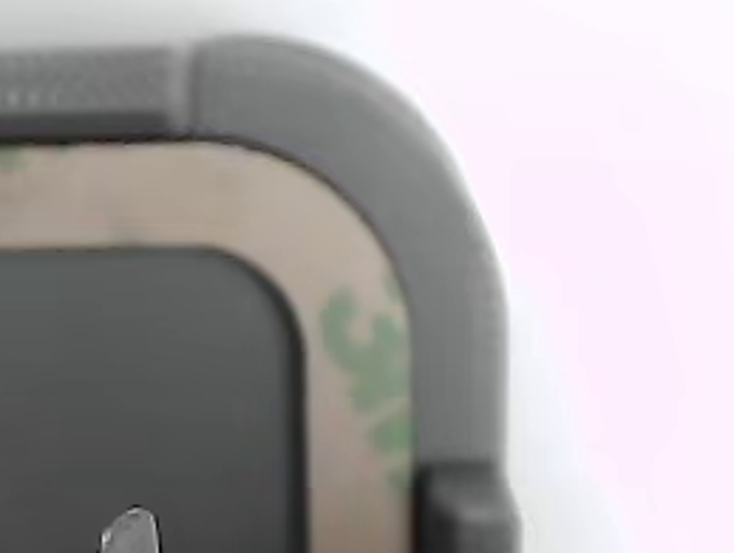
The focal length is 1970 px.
How far does pixel 307,109 lie from the point of view of this shot (cm)? Roughly is fine. Say it as you would aloud.
Answer: twenty centimetres
What is the distance between the camera and pixel 347,304 (cm)? Roughly is fine. Say it as you would aloud.
Answer: twenty centimetres
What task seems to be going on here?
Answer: Unclear; perhaps handling or inspecting a grey part
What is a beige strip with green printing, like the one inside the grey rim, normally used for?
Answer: It looks like the backing on adhesive tape, which normally protects the sticky side until it is needed.
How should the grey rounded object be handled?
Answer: Hold it by its outer grey rim and avoid disturbing the beige strip.
